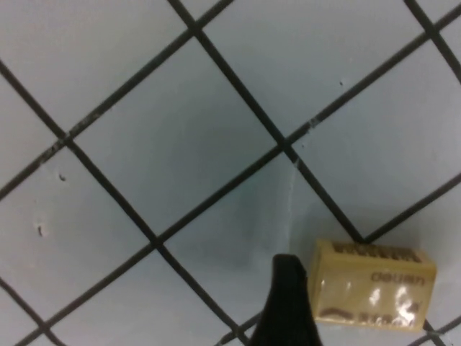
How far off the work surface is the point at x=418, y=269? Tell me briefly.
The point at x=418, y=269 is 22 mm above the work surface.
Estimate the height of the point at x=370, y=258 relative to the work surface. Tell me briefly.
The point at x=370, y=258 is 21 mm above the work surface.
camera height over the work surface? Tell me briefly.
The lens's height over the work surface is 143 mm.
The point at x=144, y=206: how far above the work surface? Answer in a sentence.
Relative to the work surface, the height of the point at x=144, y=206 is 0 mm.
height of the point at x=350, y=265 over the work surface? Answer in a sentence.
Relative to the work surface, the height of the point at x=350, y=265 is 23 mm.
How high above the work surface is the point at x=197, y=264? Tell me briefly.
The point at x=197, y=264 is 0 mm above the work surface.
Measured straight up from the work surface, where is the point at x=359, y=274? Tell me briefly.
The point at x=359, y=274 is 23 mm above the work surface.
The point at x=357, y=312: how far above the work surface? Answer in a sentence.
Measured up from the work surface, the point at x=357, y=312 is at 25 mm.
